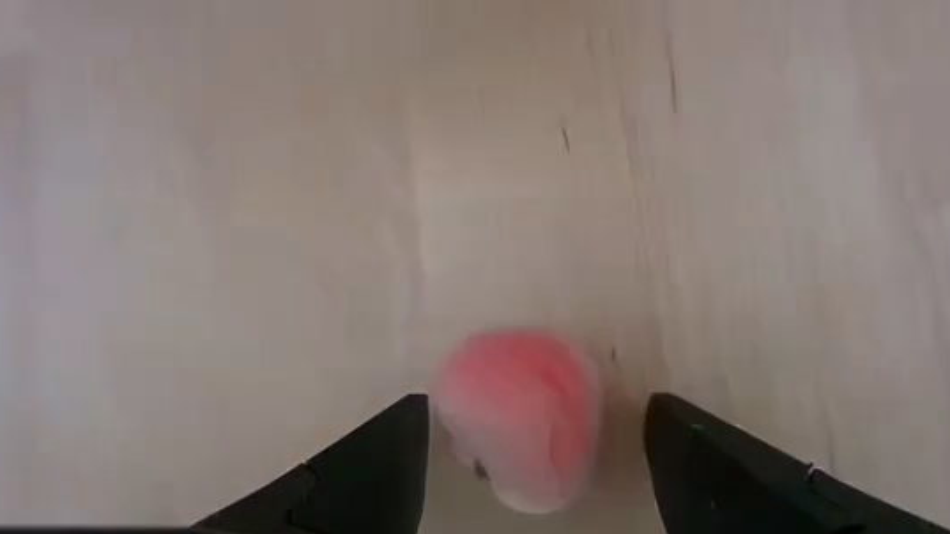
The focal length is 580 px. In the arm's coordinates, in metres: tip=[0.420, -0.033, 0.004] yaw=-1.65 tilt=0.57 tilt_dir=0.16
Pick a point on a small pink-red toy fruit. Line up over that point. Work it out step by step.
Small pink-red toy fruit: at (522, 421)
Going straight down, the gripper lands at: (543, 425)
Gap right in the picture: about -0.002 m
Gap up in the picture: about 0.000 m
Picture right, in the arm's axes = (cos(yaw), sin(yaw)) = (cos(-1.65), sin(-1.65)) = (-0.079, -0.997)
Picture up, in the arm's axes = (-sin(yaw), cos(yaw)) = (0.997, -0.079)
Move = gap right * picture right + gap up * picture up = -0.002 * (-0.079, -0.997) + 0.000 * (0.997, -0.079) = (0.000, 0.002) m
Goal = tip + move = (0.420, -0.033) + (0.000, 0.002) = (0.420, -0.031) m
Distance to move = sqrt(0.000^2 + 0.002^2) = 0.002 m
Lined up to begin with (within 0.02 m)? 0.002 < 0.02, so yes
